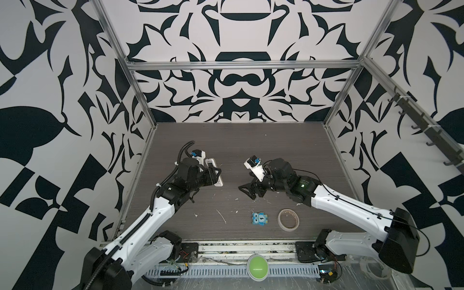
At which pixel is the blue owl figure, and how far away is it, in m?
(261, 218), 0.829 m
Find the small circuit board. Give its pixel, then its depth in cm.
(326, 271), 72.9 cm
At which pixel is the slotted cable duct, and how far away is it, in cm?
(309, 270), 71.9 cm
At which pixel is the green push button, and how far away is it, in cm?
(259, 263), 71.5 cm
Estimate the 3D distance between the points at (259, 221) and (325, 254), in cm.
27.4
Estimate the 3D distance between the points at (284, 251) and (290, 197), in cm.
33.8
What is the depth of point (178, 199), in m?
0.557
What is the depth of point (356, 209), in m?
0.470
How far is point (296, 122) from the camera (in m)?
1.270
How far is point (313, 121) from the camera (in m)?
1.266
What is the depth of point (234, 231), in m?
0.814
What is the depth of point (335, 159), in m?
1.066
